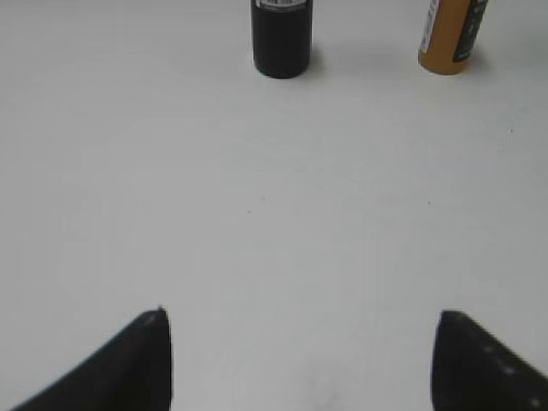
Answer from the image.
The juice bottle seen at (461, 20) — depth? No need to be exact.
520 millimeters
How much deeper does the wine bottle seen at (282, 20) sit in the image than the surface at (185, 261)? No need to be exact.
101 millimeters
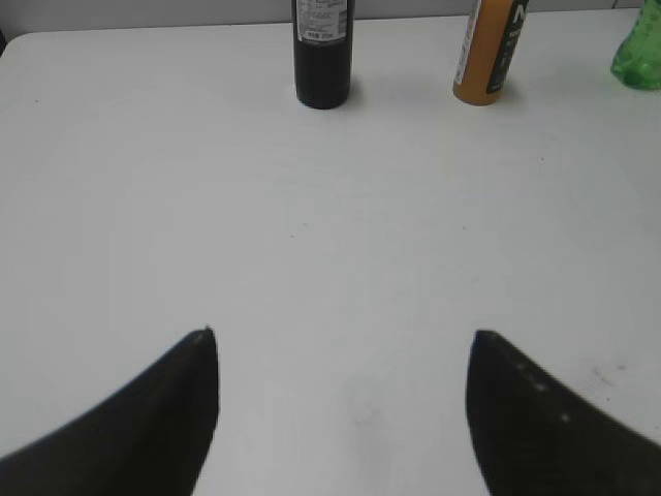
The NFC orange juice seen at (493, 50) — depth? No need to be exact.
522 millimeters
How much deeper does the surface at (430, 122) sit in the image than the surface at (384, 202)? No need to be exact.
81 millimeters
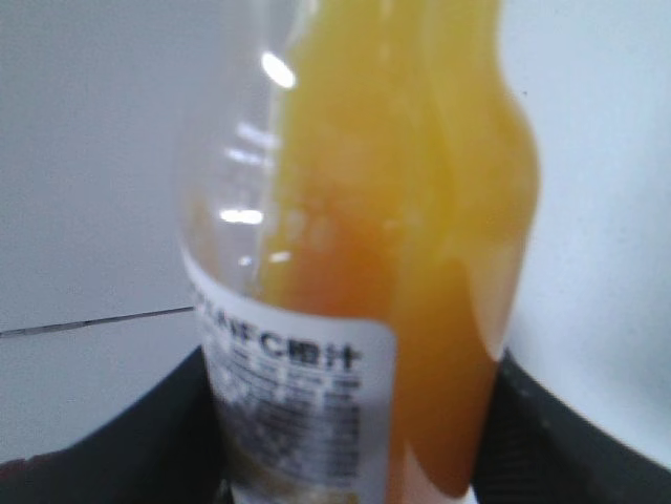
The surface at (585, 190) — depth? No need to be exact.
218 millimeters
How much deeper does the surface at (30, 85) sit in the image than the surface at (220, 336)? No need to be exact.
282 millimeters
